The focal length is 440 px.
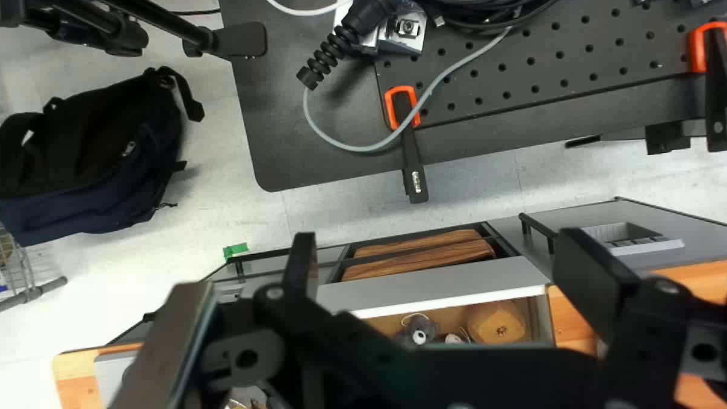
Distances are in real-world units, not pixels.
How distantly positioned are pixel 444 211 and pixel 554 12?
0.863 metres

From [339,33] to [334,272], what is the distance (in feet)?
1.560

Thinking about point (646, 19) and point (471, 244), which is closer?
point (646, 19)

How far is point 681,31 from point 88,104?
1255 millimetres

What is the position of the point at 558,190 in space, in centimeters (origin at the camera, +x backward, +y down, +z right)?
(-130.5, -4.1, 57.9)

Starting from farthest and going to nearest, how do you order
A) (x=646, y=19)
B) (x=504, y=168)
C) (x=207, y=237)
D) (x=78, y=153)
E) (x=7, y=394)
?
(x=7, y=394) → (x=207, y=237) → (x=504, y=168) → (x=78, y=153) → (x=646, y=19)

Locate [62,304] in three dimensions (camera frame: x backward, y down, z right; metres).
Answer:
(-1.555, 0.350, -1.053)

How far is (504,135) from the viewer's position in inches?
21.54

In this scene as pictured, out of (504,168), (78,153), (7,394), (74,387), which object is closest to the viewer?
(74,387)

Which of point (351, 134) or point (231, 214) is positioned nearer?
point (351, 134)

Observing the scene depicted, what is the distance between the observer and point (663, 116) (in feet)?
1.714

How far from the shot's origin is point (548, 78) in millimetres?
531

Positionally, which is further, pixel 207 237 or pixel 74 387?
pixel 207 237

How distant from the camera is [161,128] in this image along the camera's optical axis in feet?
4.156

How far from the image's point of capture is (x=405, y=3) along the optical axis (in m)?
0.510

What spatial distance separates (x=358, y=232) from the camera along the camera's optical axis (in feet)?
4.535

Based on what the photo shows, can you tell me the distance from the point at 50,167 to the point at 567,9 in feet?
3.841

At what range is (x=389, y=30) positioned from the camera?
0.511m

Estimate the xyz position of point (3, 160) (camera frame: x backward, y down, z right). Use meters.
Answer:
(-1.096, -0.108, -0.888)

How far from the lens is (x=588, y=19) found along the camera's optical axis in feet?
1.708

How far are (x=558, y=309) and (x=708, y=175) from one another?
1.072 meters

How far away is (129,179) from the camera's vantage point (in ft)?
3.892

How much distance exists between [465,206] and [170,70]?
97.4 cm
